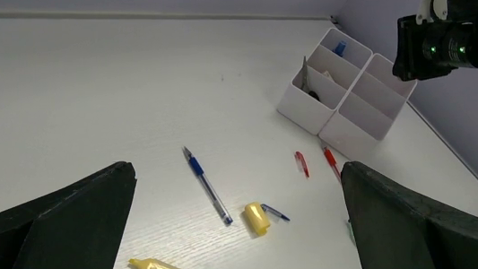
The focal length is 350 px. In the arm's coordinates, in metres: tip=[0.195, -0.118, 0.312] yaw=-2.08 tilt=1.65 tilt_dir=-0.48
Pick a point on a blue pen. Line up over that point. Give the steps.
Blue pen: at (193, 162)
Where the gripper would land: below the image
Gap right in the image ≈ 0.020 m
Gap up in the image ≈ 0.231 m
Image right, in the arm's axes = (cos(yaw), sin(yaw)) = (cos(-2.08), sin(-2.08)) = (-0.487, -0.873)
Image up, in the arm's axes = (-sin(yaw), cos(yaw)) = (0.873, -0.487)
Move = gap right * image right + gap up * image up = 0.020 * (-0.487, -0.873) + 0.231 * (0.873, -0.487) = (0.192, -0.130) m
Target = tip + move = (0.195, -0.118) + (0.192, -0.130) = (0.387, -0.248) m
Length of the move = sqrt(0.192^2 + (-0.130)^2) = 0.232 m
Lined up already (within 0.02 m)? 0.232 >= 0.02, so no
